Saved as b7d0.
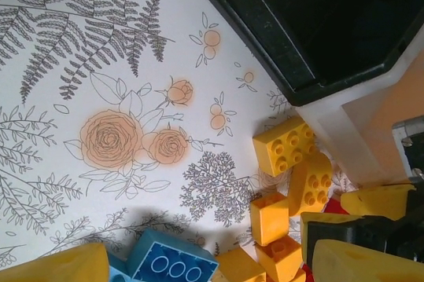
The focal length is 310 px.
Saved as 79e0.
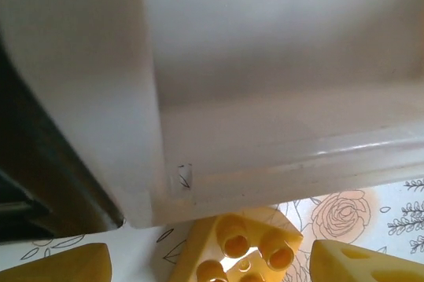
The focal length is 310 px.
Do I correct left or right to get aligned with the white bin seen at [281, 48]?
right
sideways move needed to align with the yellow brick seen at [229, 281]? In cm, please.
0.6 cm to the right
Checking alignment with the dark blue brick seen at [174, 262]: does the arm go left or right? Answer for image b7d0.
left
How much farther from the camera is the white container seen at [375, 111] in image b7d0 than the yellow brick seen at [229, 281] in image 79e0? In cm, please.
21.5 cm
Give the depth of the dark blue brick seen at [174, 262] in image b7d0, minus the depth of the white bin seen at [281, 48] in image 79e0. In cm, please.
12.2 cm
